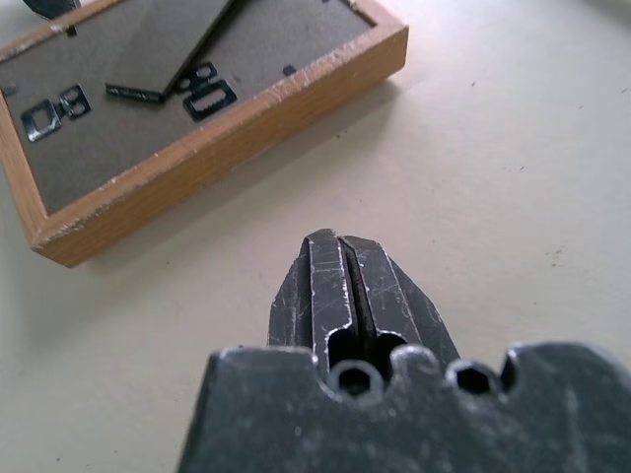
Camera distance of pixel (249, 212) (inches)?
approx. 5.9 inches
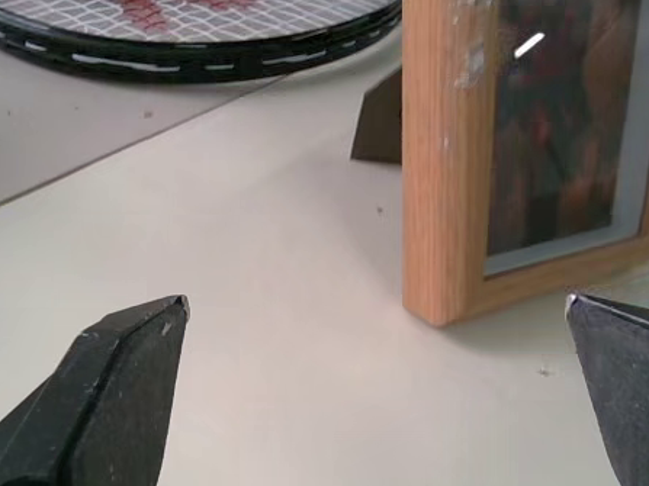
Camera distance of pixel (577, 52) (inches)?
approx. 7.5 inches
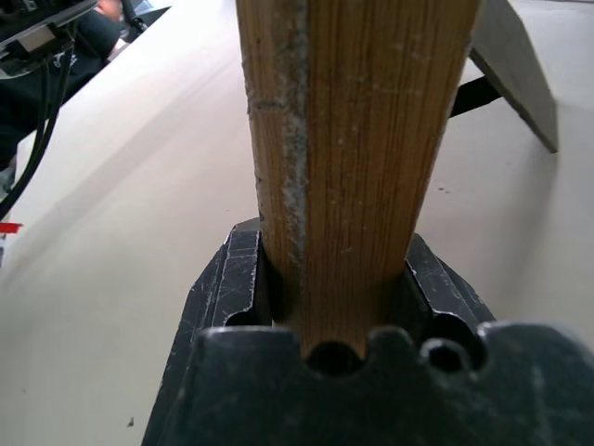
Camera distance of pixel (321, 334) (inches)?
approx. 3.2 inches
